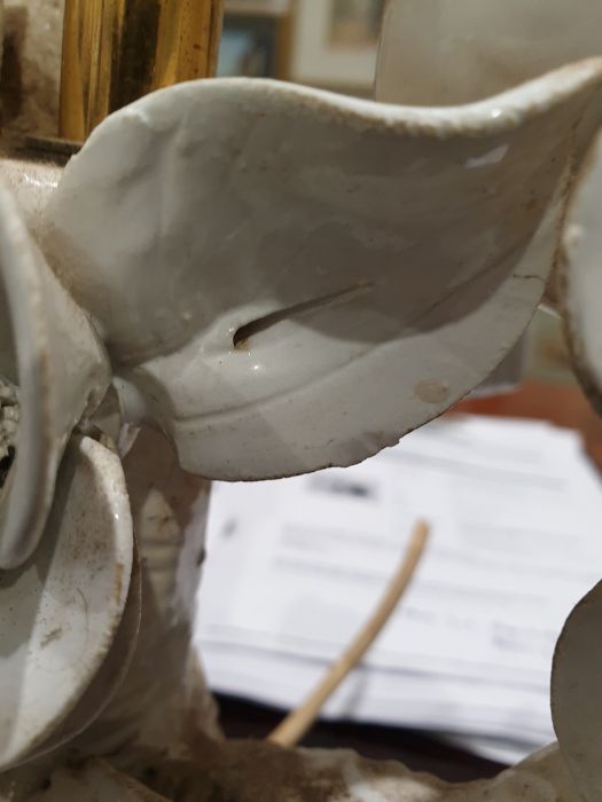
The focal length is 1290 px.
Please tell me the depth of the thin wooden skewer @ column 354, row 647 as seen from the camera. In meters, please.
0.32
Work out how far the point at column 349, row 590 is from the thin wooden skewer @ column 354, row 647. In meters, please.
0.04
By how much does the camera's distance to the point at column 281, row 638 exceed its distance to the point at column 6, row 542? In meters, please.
0.17
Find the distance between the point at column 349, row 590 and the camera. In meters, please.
0.36
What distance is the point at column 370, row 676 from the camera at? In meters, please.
0.33
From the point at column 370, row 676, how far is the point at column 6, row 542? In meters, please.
0.18
